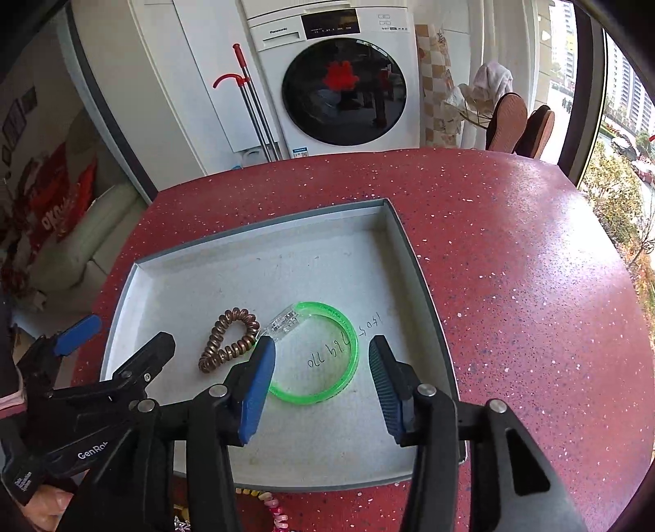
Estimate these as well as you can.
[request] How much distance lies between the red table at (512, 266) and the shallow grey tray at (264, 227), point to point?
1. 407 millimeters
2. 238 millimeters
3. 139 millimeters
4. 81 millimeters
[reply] 2
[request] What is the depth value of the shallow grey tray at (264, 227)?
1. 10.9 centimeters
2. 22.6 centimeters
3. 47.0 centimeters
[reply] 2
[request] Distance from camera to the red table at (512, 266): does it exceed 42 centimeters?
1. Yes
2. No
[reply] 2
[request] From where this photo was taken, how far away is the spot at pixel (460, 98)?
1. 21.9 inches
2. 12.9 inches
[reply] 1
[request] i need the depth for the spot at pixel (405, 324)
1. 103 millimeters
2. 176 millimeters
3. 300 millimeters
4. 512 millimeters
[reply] 2
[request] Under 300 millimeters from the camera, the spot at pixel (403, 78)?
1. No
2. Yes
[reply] 1
